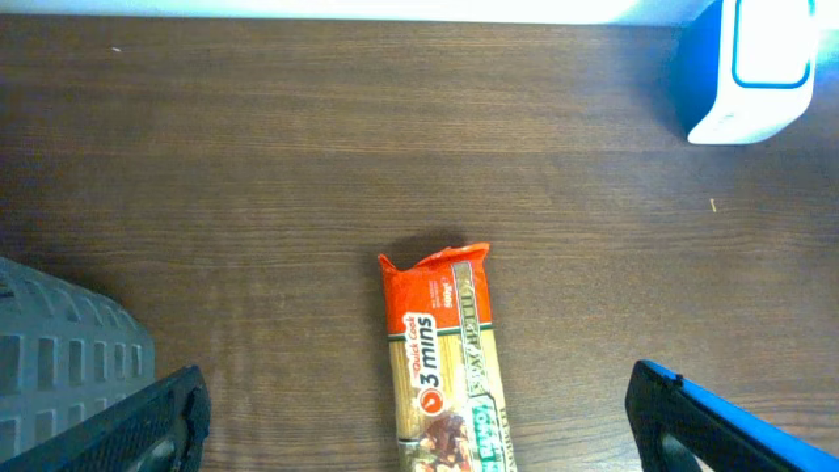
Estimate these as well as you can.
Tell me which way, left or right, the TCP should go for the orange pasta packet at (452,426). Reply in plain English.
To reach the orange pasta packet, the hand has to go right.
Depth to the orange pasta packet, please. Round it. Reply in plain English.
The photo places the orange pasta packet at a depth of 31 centimetres.
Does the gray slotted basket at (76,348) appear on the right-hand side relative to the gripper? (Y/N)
N
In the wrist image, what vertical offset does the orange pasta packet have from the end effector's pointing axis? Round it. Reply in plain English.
The up/down offset of the orange pasta packet from the tool axis, in the end effector's frame, is 19 centimetres down.
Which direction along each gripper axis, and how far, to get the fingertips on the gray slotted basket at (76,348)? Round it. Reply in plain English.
The fingertips will meet the gray slotted basket at (76,348) after a gripper-frame move of 19 centimetres left, 8 centimetres down and 11 centimetres forward.
